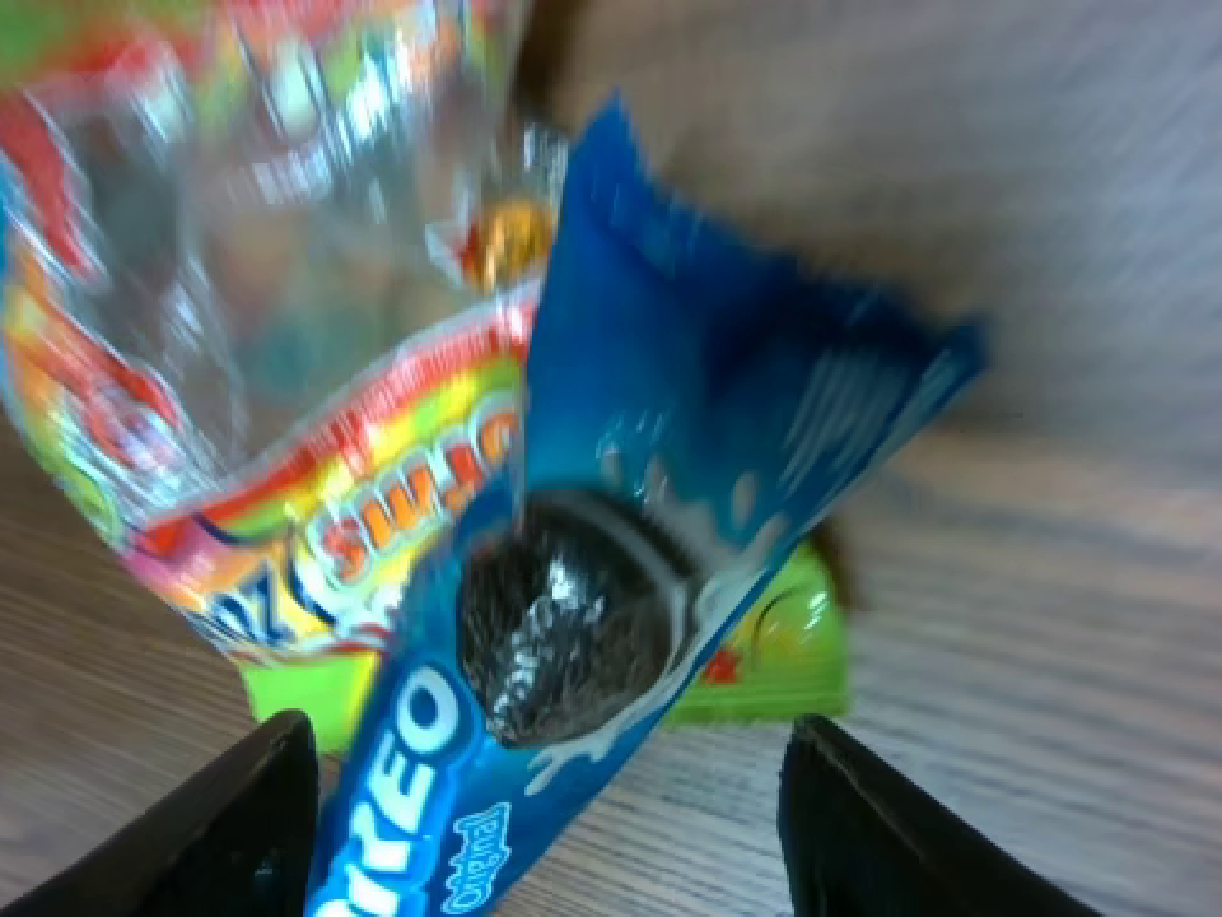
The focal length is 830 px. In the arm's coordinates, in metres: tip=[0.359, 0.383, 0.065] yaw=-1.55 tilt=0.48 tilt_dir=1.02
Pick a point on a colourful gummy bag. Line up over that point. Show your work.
Colourful gummy bag: at (271, 332)
Going straight down, the gripper lands at: (612, 677)
Offset right in the image ≈ -0.059 m
Offset up in the image ≈ 0.047 m
Image right, in the arm's axes = (cos(yaw), sin(yaw)) = (cos(-1.55), sin(-1.55)) = (0.021, -1.000)
Image up, in the arm's axes = (-sin(yaw), cos(yaw)) = (1.000, 0.021)
Move = offset right · image right + offset up · image up = -0.059 · (0.021, -1.000) + 0.047 · (1.000, 0.021) = (0.046, 0.060) m
Target = tip + move = (0.359, 0.383) + (0.046, 0.060) = (0.405, 0.443) m
Distance to move = √(0.046² + 0.060²) = 0.076 m
Lined up to begin with (within 0.02 m)? 0.076 ≥ 0.02, so no
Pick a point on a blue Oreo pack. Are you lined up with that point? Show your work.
Blue Oreo pack: at (579, 635)
Going straight down, the gripper lands at: (612, 677)
Offset right in the image ≈ -0.004 m
Offset up in the image ≈ 0.007 m
Image right, in the arm's axes = (cos(yaw), sin(yaw)) = (cos(-1.55), sin(-1.55)) = (0.021, -1.000)
Image up, in the arm's axes = (-sin(yaw), cos(yaw)) = (1.000, 0.021)
Move = offset right · image right + offset up · image up = -0.004 · (0.021, -1.000) + 0.007 · (1.000, 0.021) = (0.007, 0.004) m
Target = tip + move = (0.359, 0.383) + (0.007, 0.004) = (0.366, 0.387) m
Distance to move = √(0.007² + 0.004²) = 0.008 m
Lined up (within 0.02 m)? 0.008 < 0.02, so yes
